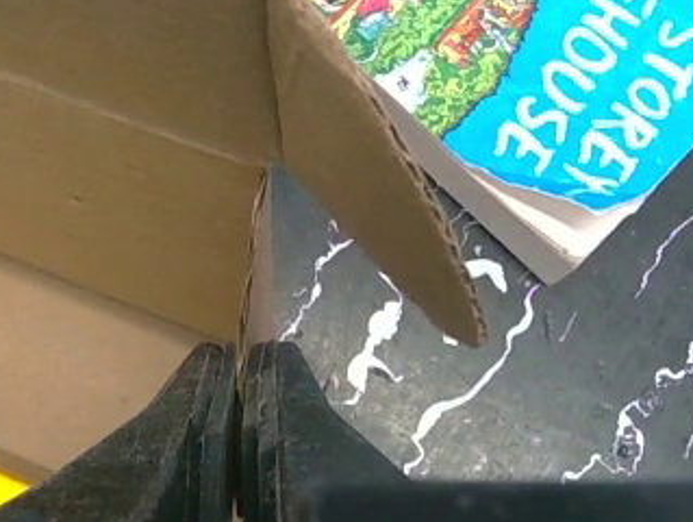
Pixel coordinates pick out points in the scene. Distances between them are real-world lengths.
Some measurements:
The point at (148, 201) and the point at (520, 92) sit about 4.9in from each other.
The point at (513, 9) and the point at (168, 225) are 5.3in apart.
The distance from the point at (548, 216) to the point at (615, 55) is 2.2in.
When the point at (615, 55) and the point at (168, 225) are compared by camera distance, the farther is the point at (615, 55).
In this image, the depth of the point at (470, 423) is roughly 10.2in.
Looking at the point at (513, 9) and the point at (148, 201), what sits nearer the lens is the point at (148, 201).
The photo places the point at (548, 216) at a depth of 9.5in.
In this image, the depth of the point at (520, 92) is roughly 9.9in.
